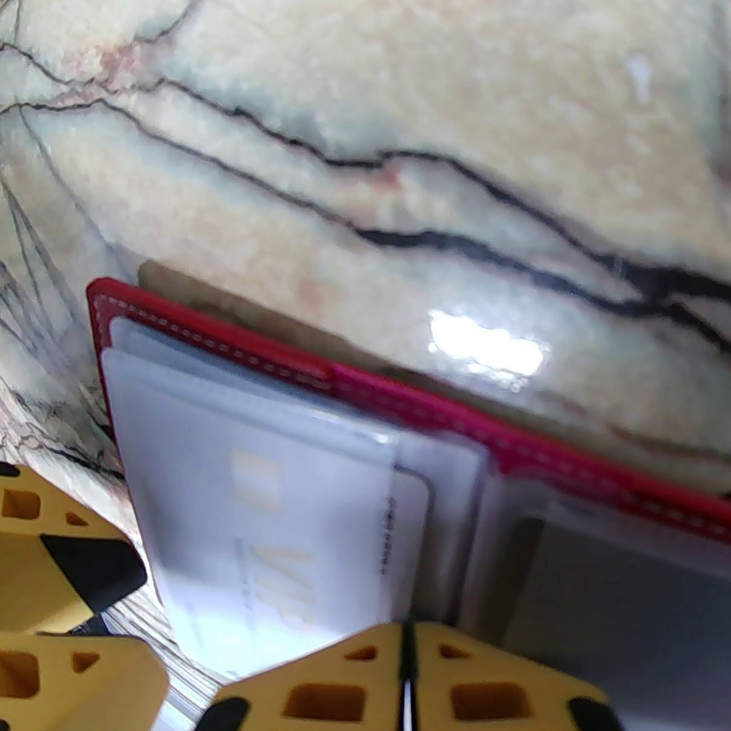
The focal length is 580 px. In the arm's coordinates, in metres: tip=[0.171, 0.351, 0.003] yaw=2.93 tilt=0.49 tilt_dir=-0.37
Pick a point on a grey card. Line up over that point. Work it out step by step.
Grey card: pixel (671, 608)
Going straight down, the gripper lands at: (430, 594)
Gap right in the image ≈ 0.037 m
Gap up in the image ≈ 0.021 m (measured in the arm's xy plane; from this camera angle, the point appears below the landing spot)
Image right, in the arm's axes = (cos(yaw), sin(yaw)) = (cos(2.93), sin(2.93)) = (-0.978, 0.210)
Image up, in the arm's axes = (-sin(yaw), cos(yaw)) = (-0.210, -0.978)
Move = gap right * image right + gap up * image up = 0.037 * (-0.978, 0.210) + 0.021 * (-0.210, -0.978) = (-0.041, -0.013) m
Target = tip + move = (0.171, 0.351) + (-0.041, -0.013) = (0.130, 0.338) m
Length of the move = sqrt((-0.041)^2 + (-0.013)^2) = 0.043 m
Lined up before moving (within 0.02 m)? 0.043 >= 0.02, so no
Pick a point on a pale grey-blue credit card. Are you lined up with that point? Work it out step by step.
Pale grey-blue credit card: pixel (262, 531)
Going straight down, the gripper lands at: (430, 594)
Gap right in the image ≈ -0.026 m
Gap up in the image ≈ 0.013 m
Image right, in the arm's axes = (cos(yaw), sin(yaw)) = (cos(2.93), sin(2.93)) = (-0.978, 0.210)
Image up, in the arm's axes = (-sin(yaw), cos(yaw)) = (-0.210, -0.978)
Move = gap right * image right + gap up * image up = -0.026 * (-0.978, 0.210) + 0.013 * (-0.210, -0.978) = (0.023, -0.018) m
Target = tip + move = (0.171, 0.351) + (0.023, -0.018) = (0.194, 0.333) m
Length of the move = sqrt(0.023^2 + (-0.018)^2) = 0.029 m
Lined up (within 0.02 m)? 0.029 >= 0.02, so no
